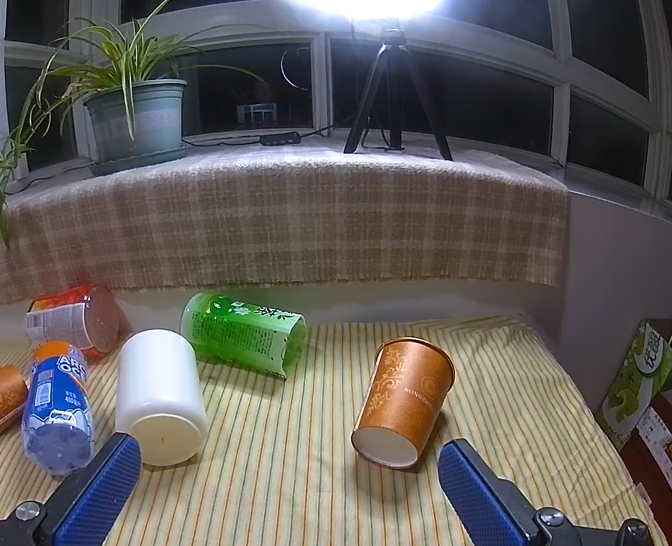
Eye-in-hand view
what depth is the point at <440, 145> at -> It's 16.2 inches away.
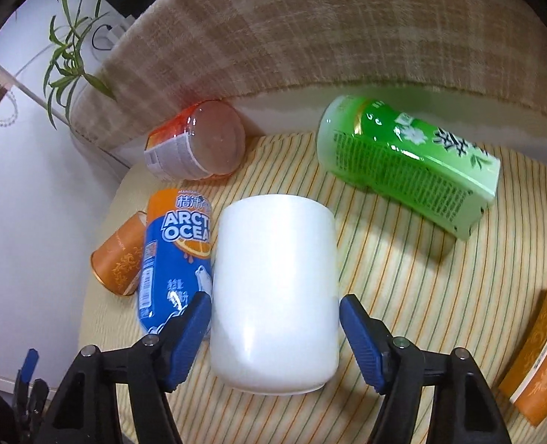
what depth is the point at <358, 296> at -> It's 5.6 inches away.
